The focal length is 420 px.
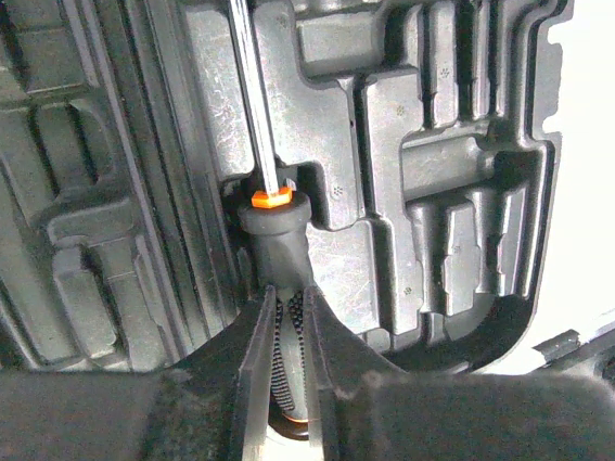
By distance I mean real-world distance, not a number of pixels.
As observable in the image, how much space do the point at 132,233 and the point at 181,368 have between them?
66 millimetres

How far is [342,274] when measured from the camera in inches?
6.62

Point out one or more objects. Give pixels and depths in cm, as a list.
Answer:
- screwdriver [272, 218]: 13.3 cm

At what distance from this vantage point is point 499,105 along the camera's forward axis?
166 millimetres

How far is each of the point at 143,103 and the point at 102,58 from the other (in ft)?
0.049

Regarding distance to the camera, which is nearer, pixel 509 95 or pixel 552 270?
pixel 509 95

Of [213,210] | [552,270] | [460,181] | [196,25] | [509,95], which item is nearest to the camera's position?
[196,25]

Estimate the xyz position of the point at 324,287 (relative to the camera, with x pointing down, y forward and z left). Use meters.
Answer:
(0.023, 0.167, -0.007)

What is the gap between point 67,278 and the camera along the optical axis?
122 mm

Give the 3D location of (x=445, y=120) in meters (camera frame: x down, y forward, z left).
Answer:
(-0.040, 0.158, -0.051)

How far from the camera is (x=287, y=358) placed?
0.153 metres

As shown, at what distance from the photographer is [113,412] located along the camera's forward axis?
0.102 feet

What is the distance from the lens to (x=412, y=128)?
0.153m

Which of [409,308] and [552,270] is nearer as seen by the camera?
[409,308]

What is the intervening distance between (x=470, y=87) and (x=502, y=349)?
0.418ft

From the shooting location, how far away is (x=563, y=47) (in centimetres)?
20.0

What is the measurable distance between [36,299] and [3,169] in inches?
1.57

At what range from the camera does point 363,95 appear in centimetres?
14.3
